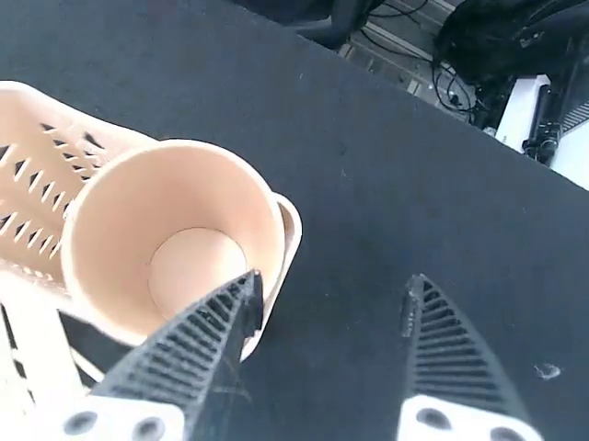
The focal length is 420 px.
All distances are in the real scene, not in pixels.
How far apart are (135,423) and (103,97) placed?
0.323 meters

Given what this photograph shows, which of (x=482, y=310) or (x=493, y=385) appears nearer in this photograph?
(x=493, y=385)

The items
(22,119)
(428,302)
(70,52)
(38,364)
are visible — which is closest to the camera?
(428,302)

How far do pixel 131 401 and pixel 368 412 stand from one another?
0.271 meters

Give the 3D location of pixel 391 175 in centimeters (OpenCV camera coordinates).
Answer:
(8.7, -3.2, 35.3)

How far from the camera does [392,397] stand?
313 mm

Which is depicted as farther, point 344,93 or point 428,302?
point 344,93

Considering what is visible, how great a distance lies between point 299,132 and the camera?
13.92 inches

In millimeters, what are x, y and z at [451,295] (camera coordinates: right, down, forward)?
(130, 65, 336)

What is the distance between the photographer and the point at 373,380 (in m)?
0.314

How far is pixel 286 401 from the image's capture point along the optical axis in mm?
304

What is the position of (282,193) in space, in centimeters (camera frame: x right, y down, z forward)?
(-0.6, -1.7, 34.0)

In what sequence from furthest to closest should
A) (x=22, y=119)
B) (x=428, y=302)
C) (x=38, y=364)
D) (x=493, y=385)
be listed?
(x=38, y=364) → (x=22, y=119) → (x=428, y=302) → (x=493, y=385)

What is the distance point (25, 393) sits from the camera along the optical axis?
27.3cm

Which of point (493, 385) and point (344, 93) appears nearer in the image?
point (493, 385)

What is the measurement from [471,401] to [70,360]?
0.278m

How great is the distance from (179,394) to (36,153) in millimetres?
187

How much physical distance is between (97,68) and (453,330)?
347mm

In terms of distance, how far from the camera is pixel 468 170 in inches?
14.25

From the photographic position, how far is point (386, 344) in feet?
1.054

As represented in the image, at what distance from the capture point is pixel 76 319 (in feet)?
0.979

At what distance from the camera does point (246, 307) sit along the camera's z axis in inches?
4.66

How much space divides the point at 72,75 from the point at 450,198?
32.8 cm
